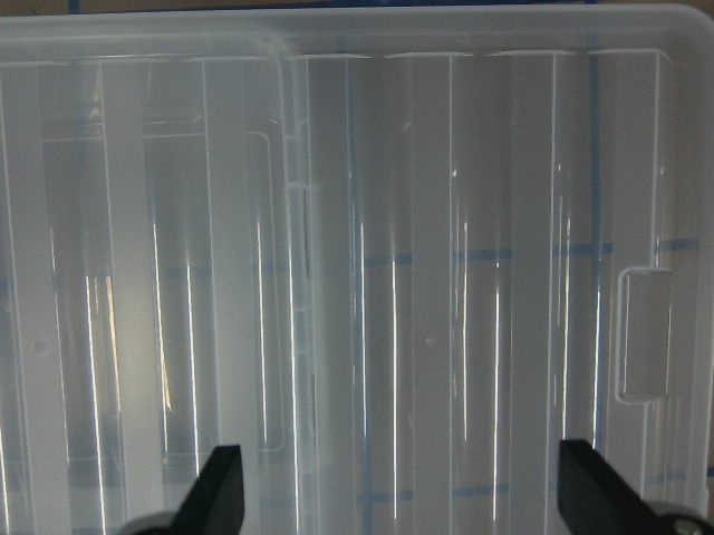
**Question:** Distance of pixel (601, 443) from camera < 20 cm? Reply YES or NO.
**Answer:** NO

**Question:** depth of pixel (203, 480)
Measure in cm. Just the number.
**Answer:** 12.4

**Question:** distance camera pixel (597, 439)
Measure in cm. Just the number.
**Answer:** 30.6

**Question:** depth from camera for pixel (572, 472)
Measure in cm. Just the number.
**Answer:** 13.6

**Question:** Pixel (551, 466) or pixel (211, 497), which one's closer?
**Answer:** pixel (211, 497)

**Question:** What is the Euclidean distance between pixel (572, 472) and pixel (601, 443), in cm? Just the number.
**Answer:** 19.7

